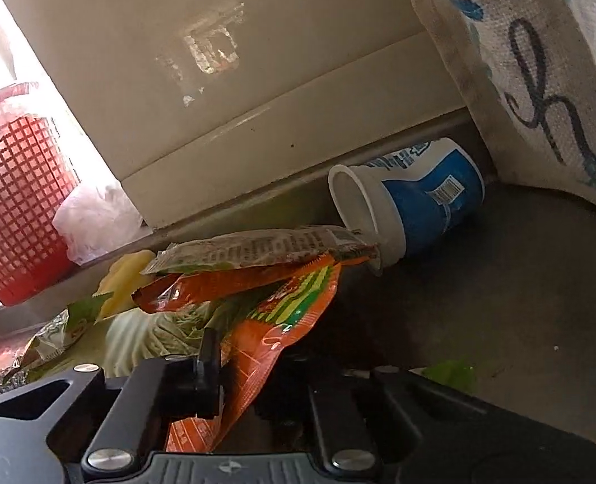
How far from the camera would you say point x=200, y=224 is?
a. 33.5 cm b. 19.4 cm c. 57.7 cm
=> a
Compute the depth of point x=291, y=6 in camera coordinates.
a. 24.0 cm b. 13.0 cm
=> a
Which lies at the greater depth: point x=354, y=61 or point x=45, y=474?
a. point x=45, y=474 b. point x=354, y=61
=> b
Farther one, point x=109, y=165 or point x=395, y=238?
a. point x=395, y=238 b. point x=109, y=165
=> b
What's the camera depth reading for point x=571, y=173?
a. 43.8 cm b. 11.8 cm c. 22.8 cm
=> b
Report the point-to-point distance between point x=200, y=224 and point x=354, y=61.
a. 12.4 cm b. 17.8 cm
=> b
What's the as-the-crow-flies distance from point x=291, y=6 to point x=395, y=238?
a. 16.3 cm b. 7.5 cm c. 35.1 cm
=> a
